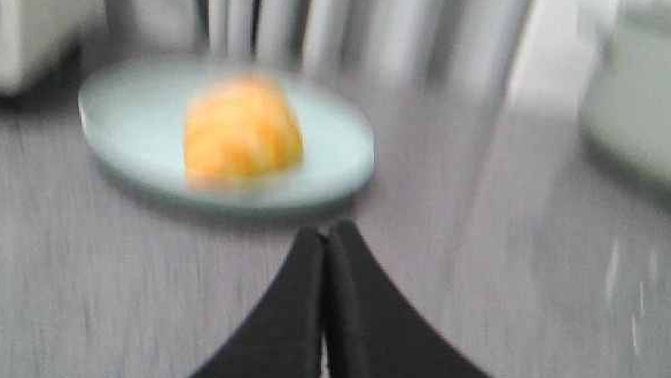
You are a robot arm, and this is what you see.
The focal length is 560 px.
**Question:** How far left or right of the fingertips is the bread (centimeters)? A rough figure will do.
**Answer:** Should be 5 cm left.

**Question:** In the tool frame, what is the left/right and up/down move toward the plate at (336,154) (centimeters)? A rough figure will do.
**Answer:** It's 1 cm right and 11 cm down in the gripper's frame.

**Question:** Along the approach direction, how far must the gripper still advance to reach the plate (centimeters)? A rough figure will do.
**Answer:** Estimated 30 cm.

